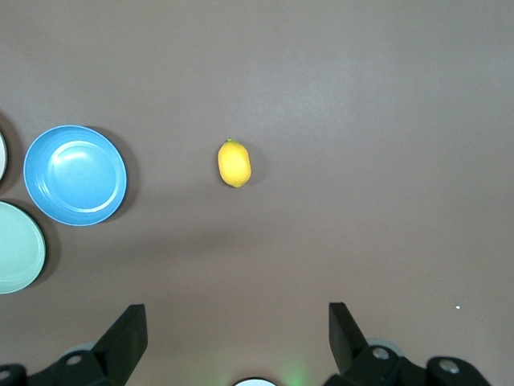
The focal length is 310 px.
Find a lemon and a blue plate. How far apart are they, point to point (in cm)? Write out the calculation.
Lemon: pixel (234, 163), depth ≈ 56.7 cm
Blue plate: pixel (75, 174), depth ≈ 61.7 cm
Offset across the image ≈ 32.3 cm
Depth offset = 61.7 − 56.7 = 5.0 cm
Straight-line distance = √(offset across the image² + depth offset²) = √(32.3² + 5.0²) = 32.7 cm
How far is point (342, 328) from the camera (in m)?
0.124
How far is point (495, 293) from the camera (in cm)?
68.8
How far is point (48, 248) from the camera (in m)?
0.652
